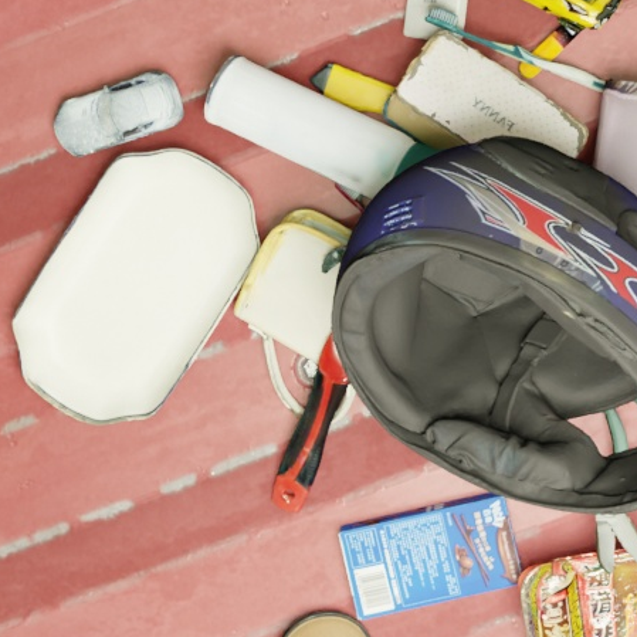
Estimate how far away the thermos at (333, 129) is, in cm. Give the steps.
Edge pixels: (213, 79), (398, 173)
True span across the line of sight: about 18.4 cm
Span in the image = sqrt((398 - 213)^2 + (173 - 79)^2) = 208 px
Focal length: about 1300 px
Distance = focal length * true span / span in the image = 1300 * 18.4 / 208 = 115.0 cm
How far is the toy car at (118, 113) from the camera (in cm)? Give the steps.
Edge pixels: (54, 135), (180, 92)
True span across the line of sight: about 12.1 cm
Span in the image = sqrt((180 - 54)^2 + (135 - 92)^2) = 133 px
Distance = focal length * true span / span in the image = 1300 * 12.1 / 133 = 118.3 cm
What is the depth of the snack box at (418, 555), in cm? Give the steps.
Edge pixels: (347, 574), (514, 537)
True span across the line of sight: about 15.8 cm
Span in the image = sqrt((514 - 347)^2 + (574 - 537)^2) = 171 px
Distance = focal length * true span / span in the image = 1300 * 15.8 / 171 = 120.1 cm
